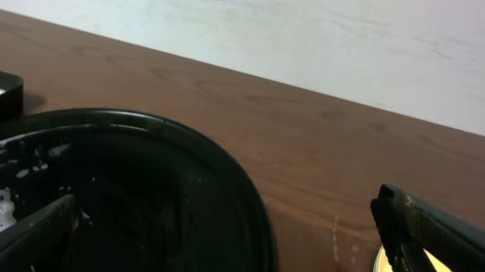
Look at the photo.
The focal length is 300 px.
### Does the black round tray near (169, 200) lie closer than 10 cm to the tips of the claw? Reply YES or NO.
NO

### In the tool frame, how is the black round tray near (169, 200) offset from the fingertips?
left by 5.3 cm, down by 14.3 cm and forward by 16.4 cm

